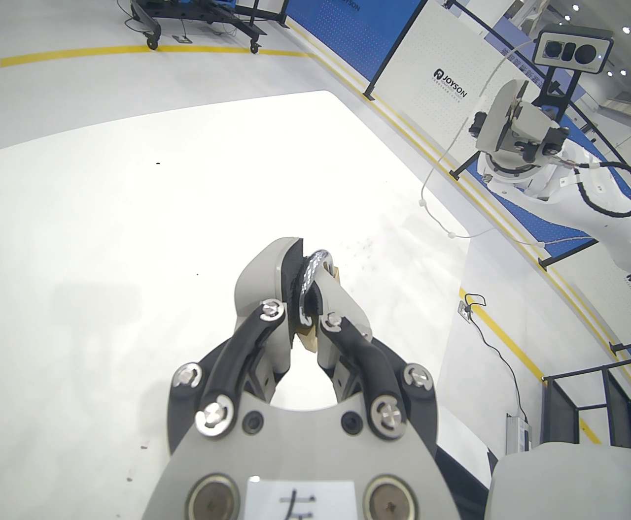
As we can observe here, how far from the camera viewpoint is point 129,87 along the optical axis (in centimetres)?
127.7

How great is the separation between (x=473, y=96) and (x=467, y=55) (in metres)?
0.38

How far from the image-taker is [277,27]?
8.919 feet

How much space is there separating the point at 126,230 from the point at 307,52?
3.44 meters

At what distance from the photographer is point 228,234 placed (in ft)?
1.00

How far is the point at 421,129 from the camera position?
271.3 centimetres

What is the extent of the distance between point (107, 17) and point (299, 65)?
5.519ft

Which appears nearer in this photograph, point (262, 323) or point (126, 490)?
point (262, 323)

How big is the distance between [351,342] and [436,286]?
17.64 inches

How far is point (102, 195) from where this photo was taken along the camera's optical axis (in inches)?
9.91

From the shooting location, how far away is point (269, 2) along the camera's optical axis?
258.9cm

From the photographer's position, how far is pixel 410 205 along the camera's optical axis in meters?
0.56

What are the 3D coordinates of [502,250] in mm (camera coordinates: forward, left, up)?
(2333, -2001, 91)

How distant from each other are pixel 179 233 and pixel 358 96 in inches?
122.38

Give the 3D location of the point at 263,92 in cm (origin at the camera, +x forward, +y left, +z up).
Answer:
(184.3, 34.7, 133.9)

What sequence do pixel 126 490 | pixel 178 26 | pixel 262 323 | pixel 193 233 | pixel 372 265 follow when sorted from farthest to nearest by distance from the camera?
1. pixel 178 26
2. pixel 372 265
3. pixel 193 233
4. pixel 126 490
5. pixel 262 323

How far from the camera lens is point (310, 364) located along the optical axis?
27.5 centimetres

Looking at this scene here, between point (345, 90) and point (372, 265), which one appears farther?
point (345, 90)

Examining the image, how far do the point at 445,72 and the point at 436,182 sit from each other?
3.679 feet

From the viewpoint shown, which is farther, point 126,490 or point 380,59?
point 380,59

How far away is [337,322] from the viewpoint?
9.0cm

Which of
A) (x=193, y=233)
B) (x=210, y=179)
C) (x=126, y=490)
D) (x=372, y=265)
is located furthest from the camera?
(x=372, y=265)

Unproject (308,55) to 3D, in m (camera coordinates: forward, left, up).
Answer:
(2.654, -0.018, 2.396)
